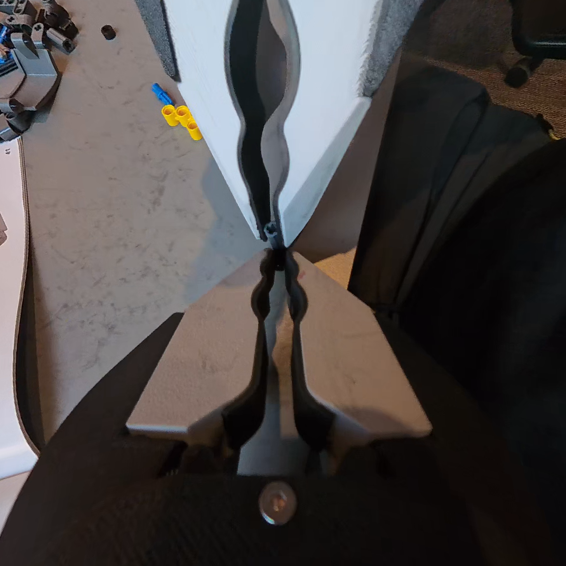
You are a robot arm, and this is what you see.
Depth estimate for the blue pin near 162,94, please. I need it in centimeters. about 18.0 centimeters
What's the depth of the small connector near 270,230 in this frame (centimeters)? about 13.7 centimeters
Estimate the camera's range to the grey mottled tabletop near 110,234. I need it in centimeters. about 16.6 centimeters
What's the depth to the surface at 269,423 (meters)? about 0.137 meters
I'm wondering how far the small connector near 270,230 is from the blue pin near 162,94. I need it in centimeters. about 11.4 centimeters
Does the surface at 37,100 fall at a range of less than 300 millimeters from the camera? yes
